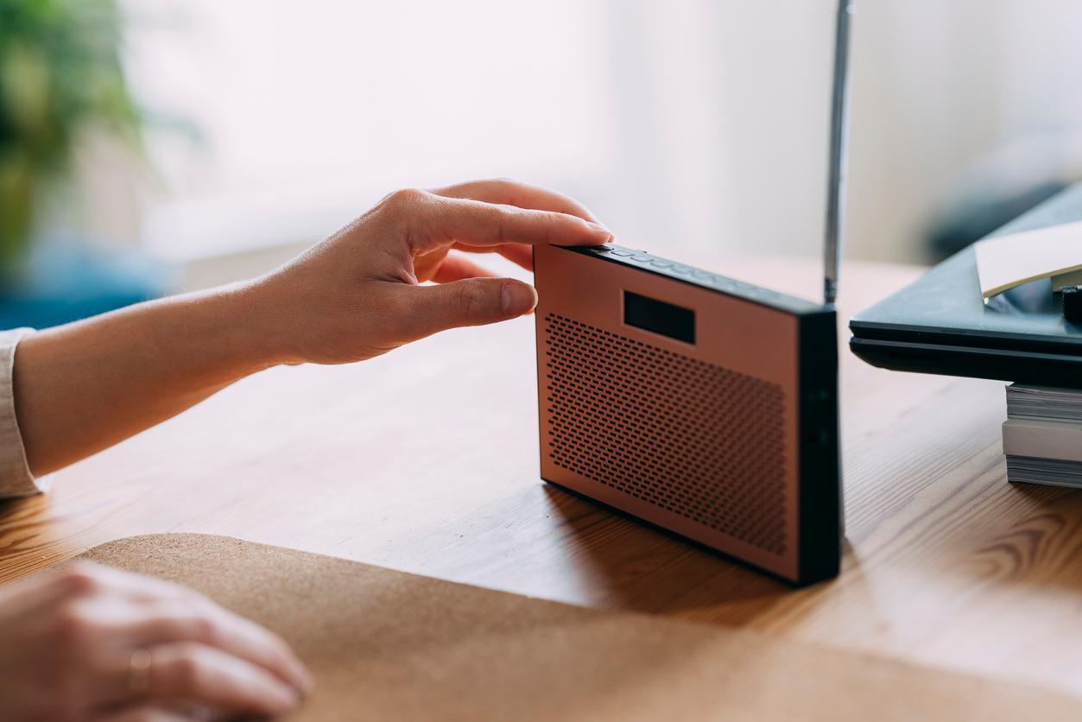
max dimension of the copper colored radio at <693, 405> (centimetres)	16.5
